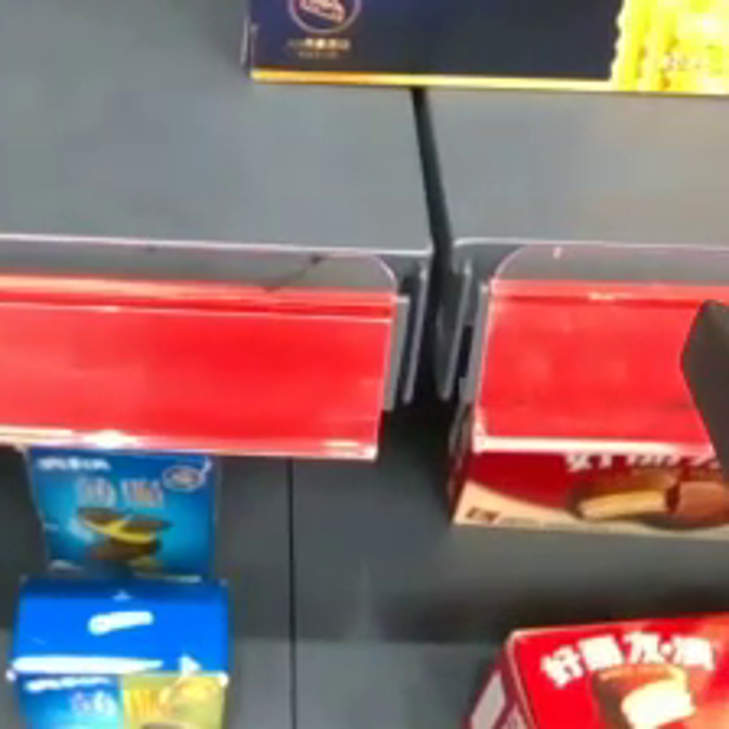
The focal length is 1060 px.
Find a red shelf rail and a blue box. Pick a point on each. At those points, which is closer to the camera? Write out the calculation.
Red shelf rail: pixel (24, 359), depth ~ 23.8 cm
Blue box: pixel (118, 639), depth ~ 47.1 cm
Comparison: 23.8 < 47.1
Answer: red shelf rail
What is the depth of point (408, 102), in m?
0.267
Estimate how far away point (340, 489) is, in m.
0.657
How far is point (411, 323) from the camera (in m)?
0.236
